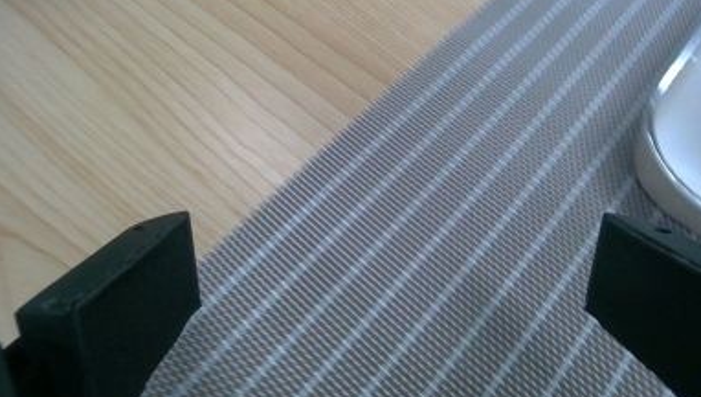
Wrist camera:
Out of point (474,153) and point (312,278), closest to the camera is point (312,278).
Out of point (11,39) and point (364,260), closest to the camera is point (364,260).
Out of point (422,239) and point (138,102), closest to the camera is point (422,239).
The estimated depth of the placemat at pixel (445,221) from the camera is 13.2 cm.
